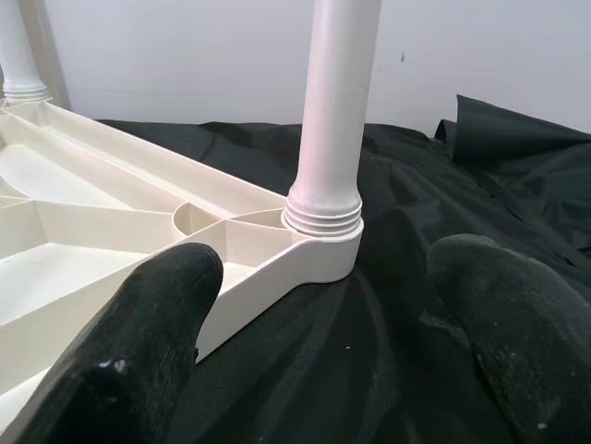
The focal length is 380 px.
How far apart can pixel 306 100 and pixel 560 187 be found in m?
0.300

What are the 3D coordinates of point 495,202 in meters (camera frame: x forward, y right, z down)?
(0.342, 0.184, -0.013)

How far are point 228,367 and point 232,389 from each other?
1.1 centimetres

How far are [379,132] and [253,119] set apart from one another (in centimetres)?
17.1

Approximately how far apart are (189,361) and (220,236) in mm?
144

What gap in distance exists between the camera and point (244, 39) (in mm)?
475

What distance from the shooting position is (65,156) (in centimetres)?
33.4

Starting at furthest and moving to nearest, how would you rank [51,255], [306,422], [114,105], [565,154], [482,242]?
1. [114,105]
2. [565,154]
3. [51,255]
4. [306,422]
5. [482,242]

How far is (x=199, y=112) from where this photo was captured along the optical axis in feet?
1.678

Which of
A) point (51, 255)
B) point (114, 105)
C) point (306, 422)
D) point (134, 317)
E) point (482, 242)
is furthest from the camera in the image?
point (114, 105)

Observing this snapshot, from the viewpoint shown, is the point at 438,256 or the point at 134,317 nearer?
the point at 134,317

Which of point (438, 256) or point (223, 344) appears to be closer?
point (438, 256)

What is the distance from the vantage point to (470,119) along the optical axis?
391 mm

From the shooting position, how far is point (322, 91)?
177 mm

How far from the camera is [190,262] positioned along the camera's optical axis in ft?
0.286

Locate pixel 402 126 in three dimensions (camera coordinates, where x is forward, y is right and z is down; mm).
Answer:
(499, 143, -120)

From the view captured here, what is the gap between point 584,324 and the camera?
0.061 metres

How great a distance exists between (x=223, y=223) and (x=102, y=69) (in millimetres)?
413

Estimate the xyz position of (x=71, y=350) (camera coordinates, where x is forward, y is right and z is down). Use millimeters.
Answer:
(60, -36, 22)

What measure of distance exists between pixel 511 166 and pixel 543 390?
38.0cm

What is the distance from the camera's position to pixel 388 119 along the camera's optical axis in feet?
1.639

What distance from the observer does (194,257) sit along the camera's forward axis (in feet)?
0.293

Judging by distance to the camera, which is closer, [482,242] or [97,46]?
[482,242]
